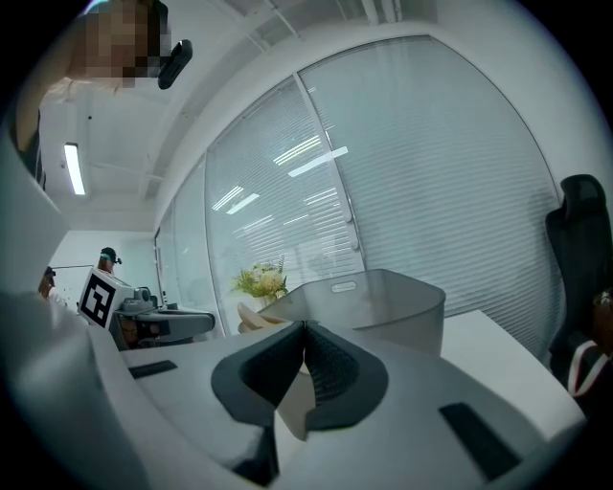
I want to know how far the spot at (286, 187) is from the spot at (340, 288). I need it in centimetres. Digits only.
53.5
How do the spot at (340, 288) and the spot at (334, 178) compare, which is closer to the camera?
spot at (340, 288)
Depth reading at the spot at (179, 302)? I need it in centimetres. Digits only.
154.2
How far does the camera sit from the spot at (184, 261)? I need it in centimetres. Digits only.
134.9
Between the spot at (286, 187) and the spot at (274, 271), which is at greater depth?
spot at (286, 187)
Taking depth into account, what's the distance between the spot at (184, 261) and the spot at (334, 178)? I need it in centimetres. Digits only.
175.9
